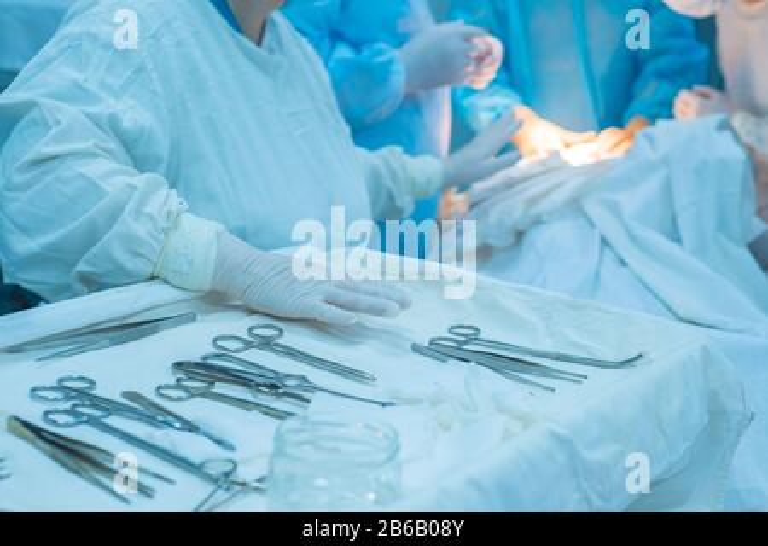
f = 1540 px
[INFO] camera-to-point <45, 23> distance (m): 2.0
[INFO] depth to the white latex glove located at <297, 294> (m): 1.6
[INFO] the metal forceps located at <478, 340> camera distance (m): 1.5
[INFO] measured depth of the glass jar (m): 1.2
[INFO] point <413, 347>/point <296, 125> closer to camera: point <413, 347>
[INFO] the white latex glove located at <297, 294> → the glass jar located at <333, 464> length (m): 0.4
[INFO] point <565, 186> depth (from camera) (m): 2.3
